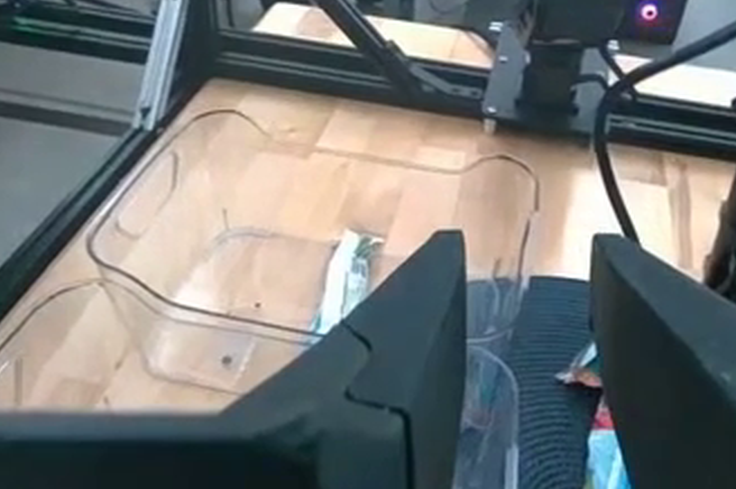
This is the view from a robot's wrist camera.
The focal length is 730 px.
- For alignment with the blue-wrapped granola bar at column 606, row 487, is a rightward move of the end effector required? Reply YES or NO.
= YES.
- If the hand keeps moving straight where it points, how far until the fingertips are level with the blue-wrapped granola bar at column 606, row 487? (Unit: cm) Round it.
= 23
